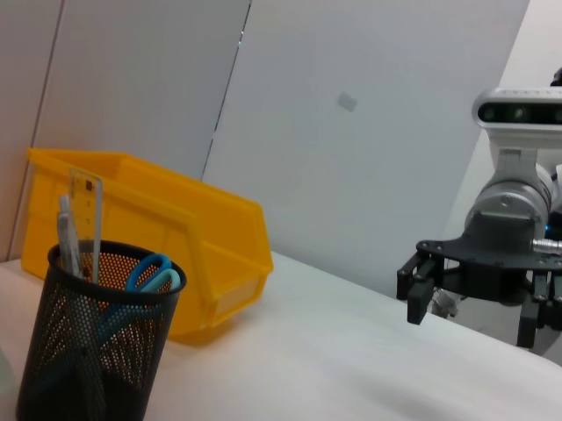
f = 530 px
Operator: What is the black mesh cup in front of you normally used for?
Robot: Holding pens and other stationery
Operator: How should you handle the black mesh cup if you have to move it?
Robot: Keep it upright so nothing spills out
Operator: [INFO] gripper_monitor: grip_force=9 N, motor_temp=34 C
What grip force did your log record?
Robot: 9 N
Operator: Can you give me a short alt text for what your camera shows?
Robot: A mesh cup of stationery and a yellow plastic bin stand on a white table, with a robot arm at the right.
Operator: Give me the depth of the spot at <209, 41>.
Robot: Approx. 764 millimeters.
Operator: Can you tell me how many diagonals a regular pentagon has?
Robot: A regular pentagon has five diagonals.
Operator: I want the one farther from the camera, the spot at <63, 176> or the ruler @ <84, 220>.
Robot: The spot at <63, 176>.
